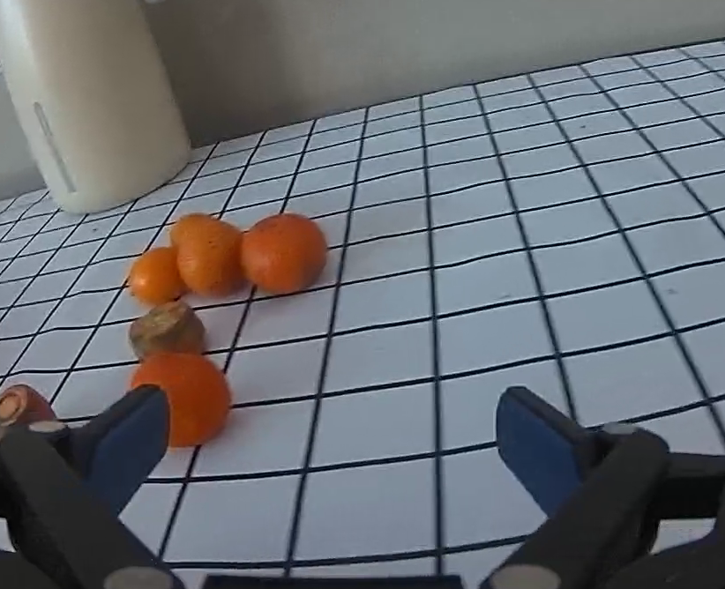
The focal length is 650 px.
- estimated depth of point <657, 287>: 10.1 in.
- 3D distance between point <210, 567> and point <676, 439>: 6.1 in.
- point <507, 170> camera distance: 15.0 in.
